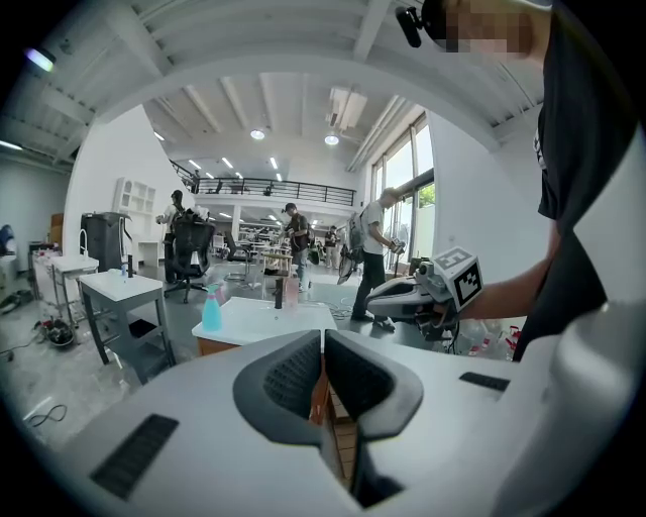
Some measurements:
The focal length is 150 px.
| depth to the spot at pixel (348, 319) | 1.88 m |
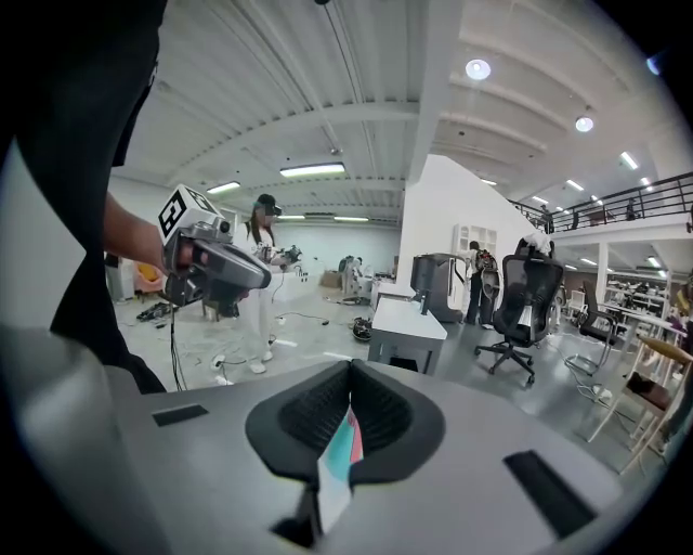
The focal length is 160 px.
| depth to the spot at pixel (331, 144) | 2.21 m |
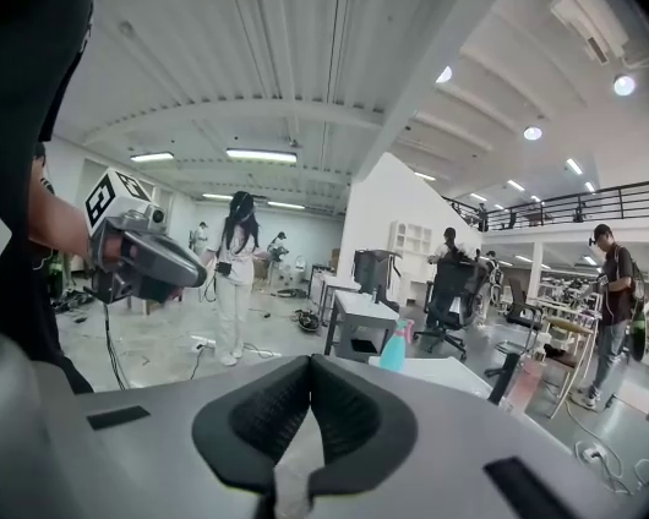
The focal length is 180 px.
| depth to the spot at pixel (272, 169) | 3.84 m |
